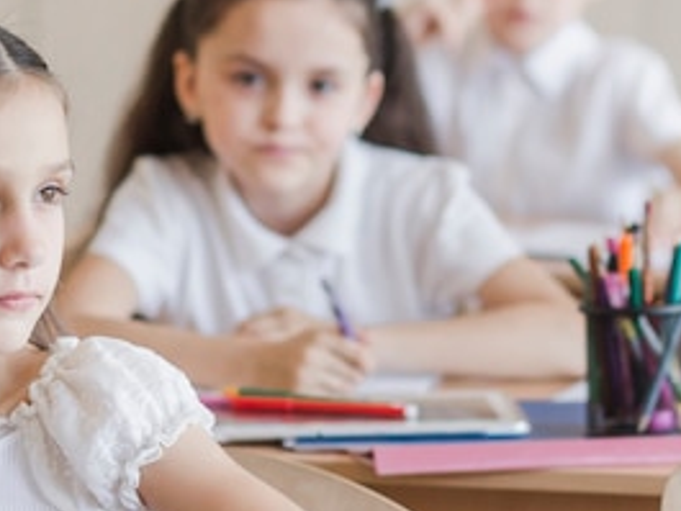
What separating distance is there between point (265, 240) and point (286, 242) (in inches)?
1.1

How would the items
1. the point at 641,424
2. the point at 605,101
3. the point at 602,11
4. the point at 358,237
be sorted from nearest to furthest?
the point at 641,424 → the point at 358,237 → the point at 605,101 → the point at 602,11

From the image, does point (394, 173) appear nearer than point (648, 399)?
No

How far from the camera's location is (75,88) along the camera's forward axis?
738 cm

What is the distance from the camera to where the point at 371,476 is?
10.8ft

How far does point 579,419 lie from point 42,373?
1.06 meters

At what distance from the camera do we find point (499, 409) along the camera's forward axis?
3555mm

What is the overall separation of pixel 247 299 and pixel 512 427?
0.85 metres

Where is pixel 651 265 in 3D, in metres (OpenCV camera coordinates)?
(0.30, 0.01, 3.61)

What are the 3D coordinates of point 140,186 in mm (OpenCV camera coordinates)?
(-228, -79, 4309)

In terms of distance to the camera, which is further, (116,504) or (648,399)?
(648,399)

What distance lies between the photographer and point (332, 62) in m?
4.09

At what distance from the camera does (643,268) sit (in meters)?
3.49

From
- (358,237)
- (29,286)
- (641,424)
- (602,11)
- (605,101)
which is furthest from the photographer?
(602,11)

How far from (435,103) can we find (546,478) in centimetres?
288

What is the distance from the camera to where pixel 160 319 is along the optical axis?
4.29 metres

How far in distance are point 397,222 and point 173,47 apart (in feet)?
1.08

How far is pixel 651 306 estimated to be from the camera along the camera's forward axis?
3.46 m

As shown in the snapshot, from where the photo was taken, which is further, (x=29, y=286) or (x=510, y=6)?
(x=510, y=6)

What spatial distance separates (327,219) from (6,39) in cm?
165

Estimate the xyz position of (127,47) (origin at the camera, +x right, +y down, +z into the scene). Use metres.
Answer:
(-0.42, -0.41, 7.38)

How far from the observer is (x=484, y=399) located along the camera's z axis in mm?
3641

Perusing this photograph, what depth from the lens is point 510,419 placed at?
3.47 m
